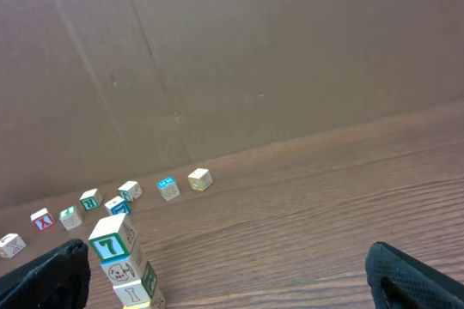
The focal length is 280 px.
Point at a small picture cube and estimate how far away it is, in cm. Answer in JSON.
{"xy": [9, 245], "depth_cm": 49.4}
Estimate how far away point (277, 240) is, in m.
0.359
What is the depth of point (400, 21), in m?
0.525
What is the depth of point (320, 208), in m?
0.392
